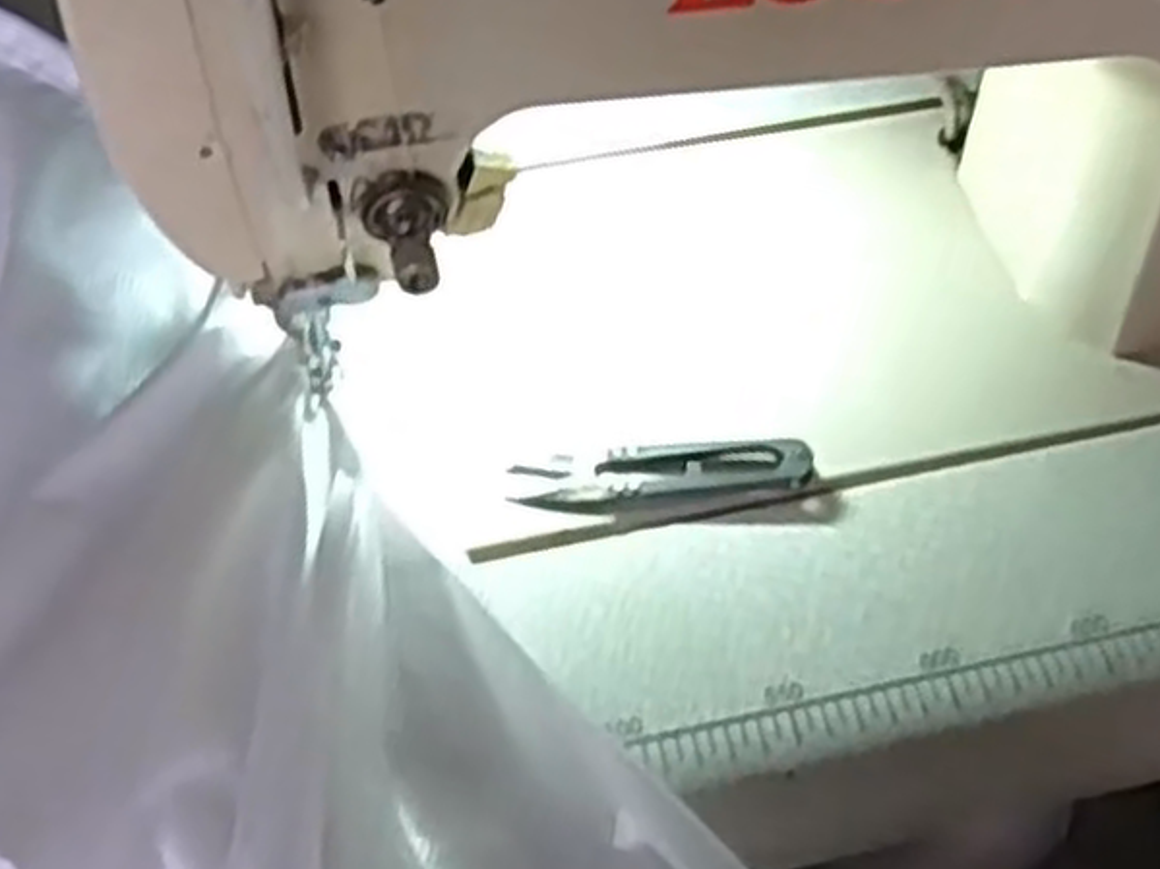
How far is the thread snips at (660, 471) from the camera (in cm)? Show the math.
Edge pixels: (507, 494), (814, 460)
Real size ≈ 10.5 cm
Size in pixels = √((814 − 507)² + (494 − 460)²) = 309 px
Focal length ≈ 1420 px
Distance = focal length × real size ÷ size in pixels = 1420 × 10.5 ÷ 309 = 48.3 cm
